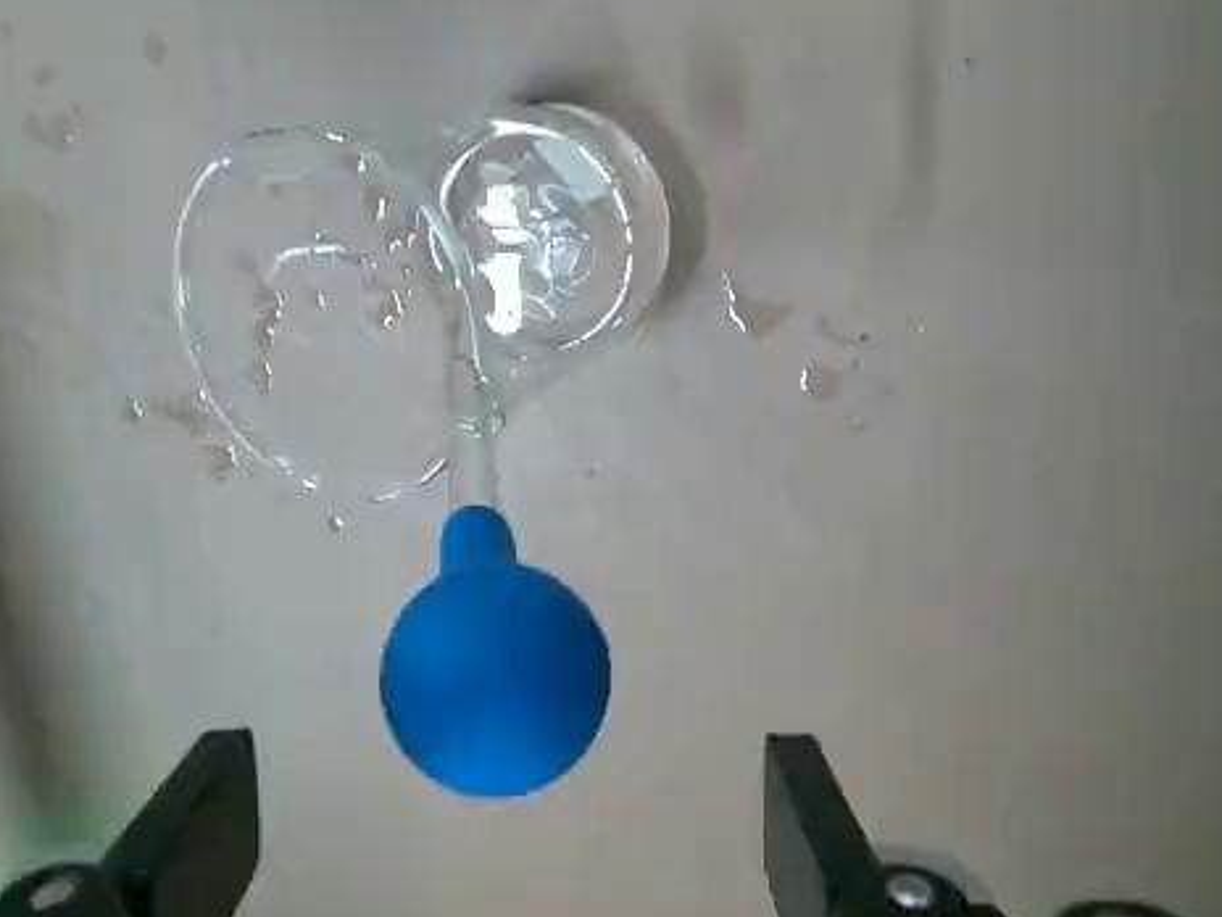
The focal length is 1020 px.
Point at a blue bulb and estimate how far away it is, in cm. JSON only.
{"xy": [496, 660], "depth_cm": 14.1}
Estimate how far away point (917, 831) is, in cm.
35.0
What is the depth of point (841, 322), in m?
0.306
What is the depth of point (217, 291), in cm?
42.0
